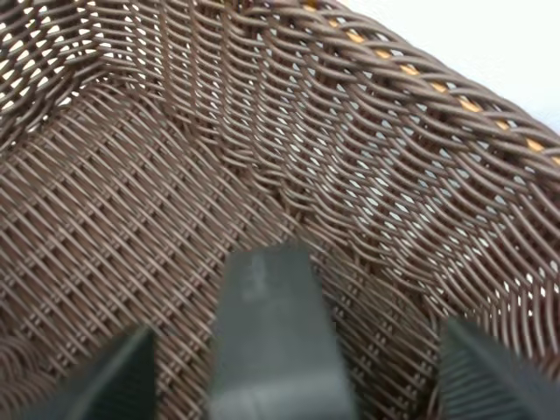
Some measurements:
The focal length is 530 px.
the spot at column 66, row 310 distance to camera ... 0.23m
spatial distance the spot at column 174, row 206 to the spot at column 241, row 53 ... 0.08m
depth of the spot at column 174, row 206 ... 0.25m
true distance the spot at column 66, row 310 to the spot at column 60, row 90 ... 0.11m
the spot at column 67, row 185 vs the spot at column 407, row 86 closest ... the spot at column 407, row 86
